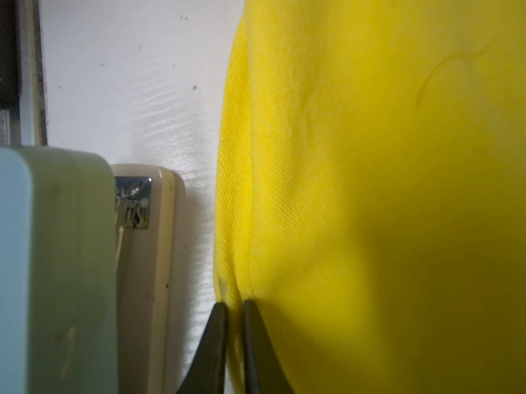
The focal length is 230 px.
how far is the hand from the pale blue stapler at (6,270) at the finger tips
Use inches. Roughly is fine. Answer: 3 in in a straight line.
